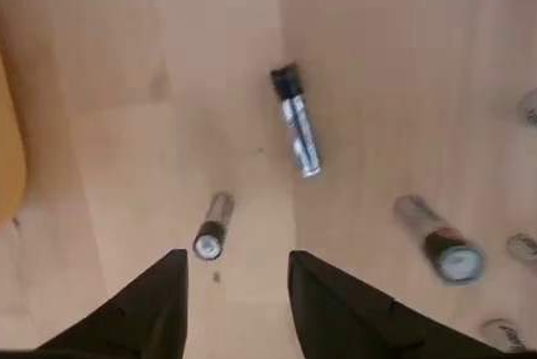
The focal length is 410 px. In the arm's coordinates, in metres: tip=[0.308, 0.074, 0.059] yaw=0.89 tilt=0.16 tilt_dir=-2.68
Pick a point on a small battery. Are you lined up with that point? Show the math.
Small battery: pixel (453, 255)
Going straight down, the gripper lands at: (256, 199)
Gap right in the picture ≈ 0.060 m
Gap up in the picture ≈ -0.001 m
Picture right, in the arm's axes = (cos(yaw), sin(yaw)) = (cos(0.89), sin(0.89)) = (0.629, 0.777)
Picture up, in the arm's axes = (-sin(yaw), cos(yaw)) = (-0.777, 0.629)
Move = gap right × picture right + gap up × picture up = 0.060 × (0.629, 0.777) + (-0.001) × (-0.777, 0.629) = (0.039, 0.046) m
New position = tip + move = (0.308, 0.074) + (0.039, 0.046) = (0.347, 0.120) m
Distance to move = √(0.039² + 0.046²) = 0.060 m
Lined up (within 0.02 m)? 0.060 ≥ 0.02, so no
